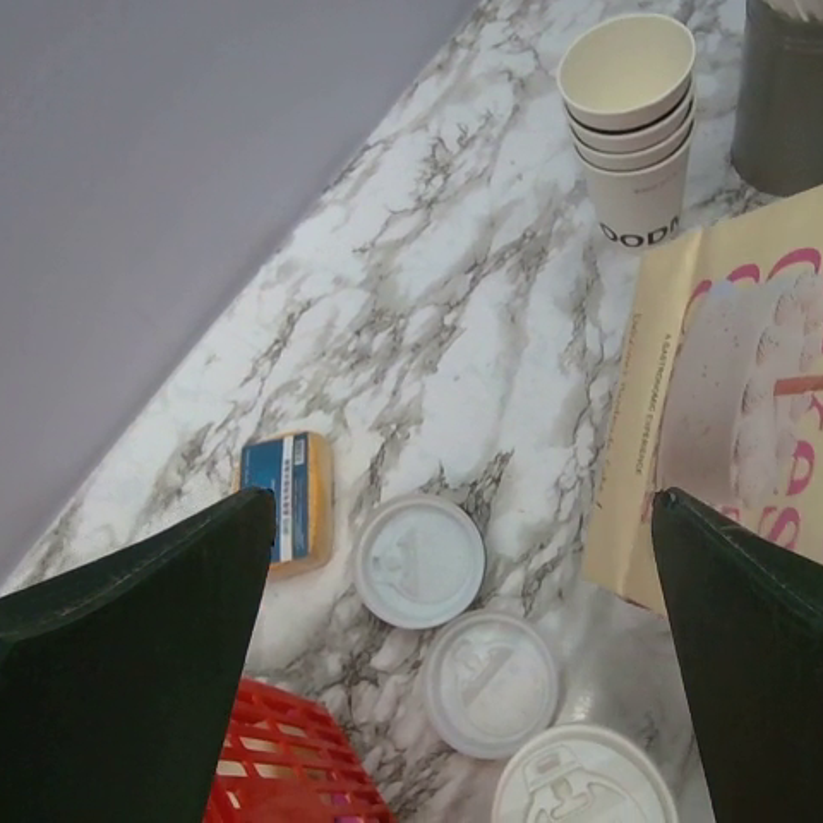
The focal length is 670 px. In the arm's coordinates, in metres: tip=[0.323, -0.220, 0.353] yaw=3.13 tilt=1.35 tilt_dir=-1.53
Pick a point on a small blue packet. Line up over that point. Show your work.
Small blue packet: at (288, 499)
Where the gripper would land: (609, 672)
Offset right in the picture ≈ -0.226 m
Offset up in the picture ≈ 0.126 m
Picture right, in the arm's axes = (cos(yaw), sin(yaw)) = (cos(3.13), sin(3.13)) = (-1.000, 0.012)
Picture up, in the arm's axes = (-sin(yaw), cos(yaw)) = (-0.012, -1.000)
Move = offset right · picture right + offset up · picture up = -0.226 · (-1.000, 0.012) + 0.126 · (-0.012, -1.000) = (0.224, -0.129) m
Target = tip + move = (0.323, -0.220) + (0.224, -0.129) = (0.547, -0.349) m
Distance to move = √(0.224² + (-0.129)²) = 0.258 m
Lined up to begin with (within 0.02 m)? 0.258 ≥ 0.02, so no
